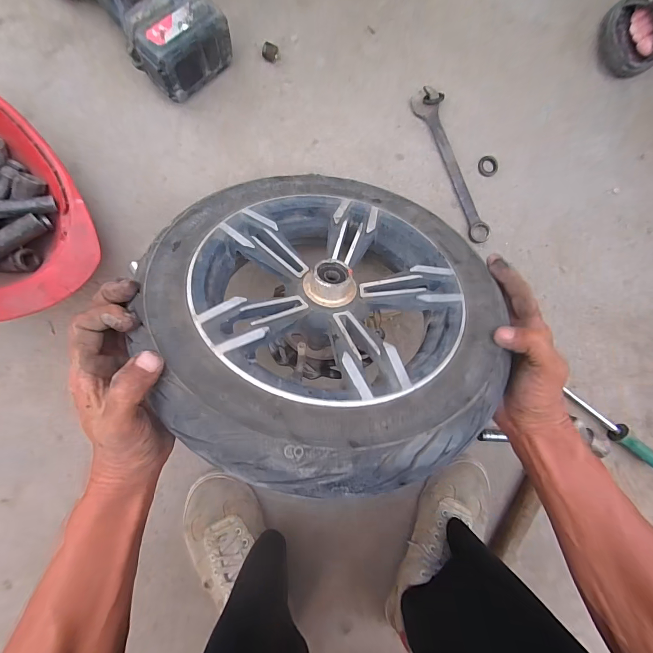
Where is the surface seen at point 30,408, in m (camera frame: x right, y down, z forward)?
(-0.422, 0.117, 0.485)

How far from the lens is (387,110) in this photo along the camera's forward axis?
51.8 cm

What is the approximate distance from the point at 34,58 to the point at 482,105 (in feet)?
2.11

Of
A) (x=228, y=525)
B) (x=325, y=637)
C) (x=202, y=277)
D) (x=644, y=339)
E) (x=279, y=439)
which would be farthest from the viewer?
(x=644, y=339)

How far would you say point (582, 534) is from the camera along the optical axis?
0.30m

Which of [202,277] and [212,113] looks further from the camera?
[212,113]

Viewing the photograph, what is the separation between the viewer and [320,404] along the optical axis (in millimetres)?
265

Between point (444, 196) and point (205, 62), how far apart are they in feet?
1.24

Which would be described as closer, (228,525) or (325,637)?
(228,525)

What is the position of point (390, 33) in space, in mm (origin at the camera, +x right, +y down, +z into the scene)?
(97, -445, 518)

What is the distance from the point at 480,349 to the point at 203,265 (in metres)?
0.28

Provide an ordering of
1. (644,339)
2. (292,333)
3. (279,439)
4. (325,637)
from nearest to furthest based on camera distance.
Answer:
1. (279,439)
2. (292,333)
3. (325,637)
4. (644,339)

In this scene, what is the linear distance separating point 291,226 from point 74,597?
15.44 inches

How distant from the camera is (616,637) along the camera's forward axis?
275 mm

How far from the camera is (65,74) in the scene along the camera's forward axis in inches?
18.50

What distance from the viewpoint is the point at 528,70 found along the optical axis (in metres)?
0.54

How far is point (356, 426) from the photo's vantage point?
0.26 meters

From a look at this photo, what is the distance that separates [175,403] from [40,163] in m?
0.38

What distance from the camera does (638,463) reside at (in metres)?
0.55

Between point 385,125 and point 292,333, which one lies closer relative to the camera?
point 292,333

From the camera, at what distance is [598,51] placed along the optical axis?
549 mm

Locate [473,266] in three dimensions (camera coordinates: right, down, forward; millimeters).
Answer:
(163, -66, 378)

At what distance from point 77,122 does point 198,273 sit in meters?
0.34
